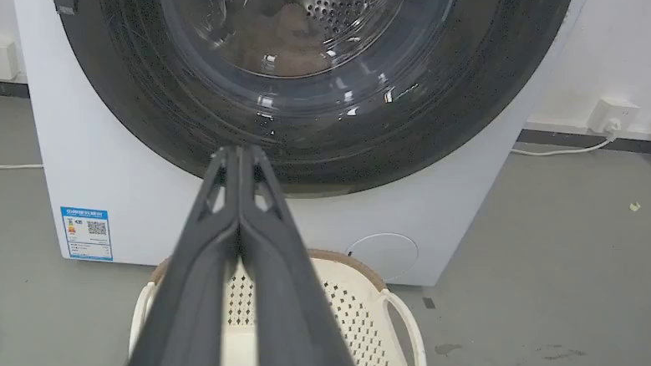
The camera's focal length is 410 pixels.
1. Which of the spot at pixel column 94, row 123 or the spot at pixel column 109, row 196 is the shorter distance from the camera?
the spot at pixel column 94, row 123
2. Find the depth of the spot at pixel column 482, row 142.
56.1 cm
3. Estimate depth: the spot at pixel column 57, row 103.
43.4 cm
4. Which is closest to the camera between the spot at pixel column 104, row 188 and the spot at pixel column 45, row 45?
the spot at pixel column 45, row 45
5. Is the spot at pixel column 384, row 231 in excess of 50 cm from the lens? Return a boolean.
true
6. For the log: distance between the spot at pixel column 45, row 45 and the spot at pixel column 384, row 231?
51.5 cm
